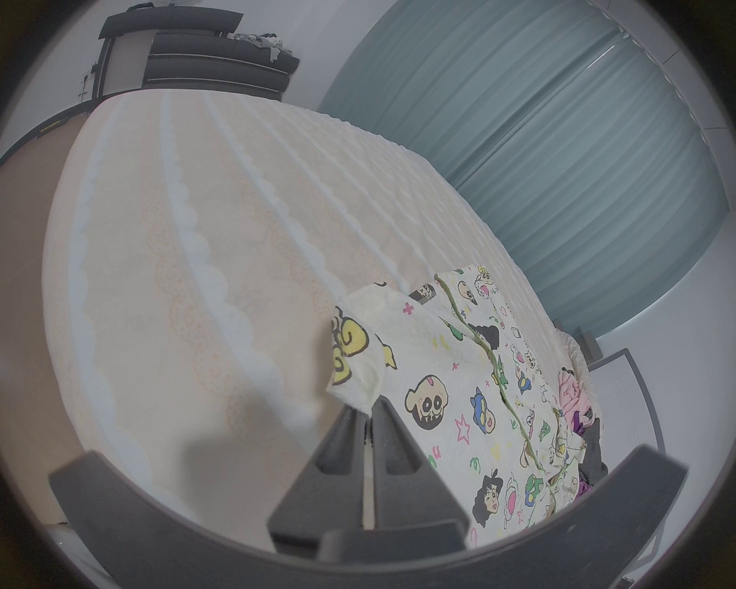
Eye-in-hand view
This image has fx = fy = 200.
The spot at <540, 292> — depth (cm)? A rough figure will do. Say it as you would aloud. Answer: One hundred twenty-four centimetres
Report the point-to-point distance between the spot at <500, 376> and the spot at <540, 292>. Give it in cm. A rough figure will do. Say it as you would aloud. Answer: One hundred fifty-eight centimetres
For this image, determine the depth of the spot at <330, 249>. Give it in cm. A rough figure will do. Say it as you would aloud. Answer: Seventeen centimetres
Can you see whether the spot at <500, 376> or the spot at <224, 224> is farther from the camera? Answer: The spot at <500, 376>
